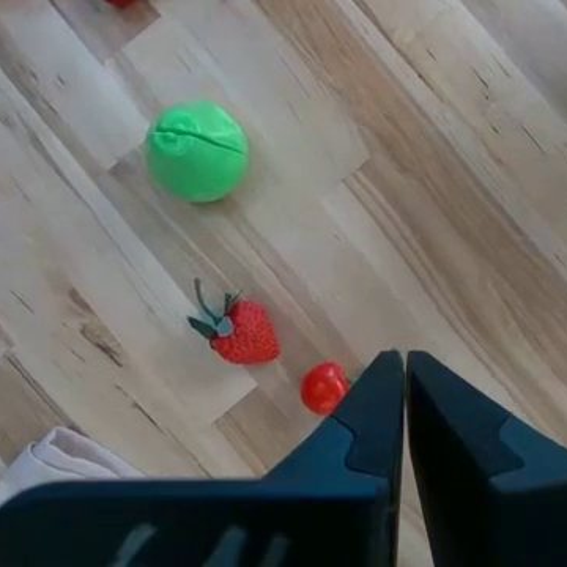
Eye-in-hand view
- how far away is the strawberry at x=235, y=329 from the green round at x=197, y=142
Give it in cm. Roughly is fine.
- 9 centimetres
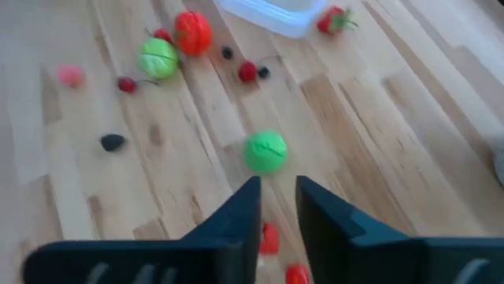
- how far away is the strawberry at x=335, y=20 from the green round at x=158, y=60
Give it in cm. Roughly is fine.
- 23 centimetres
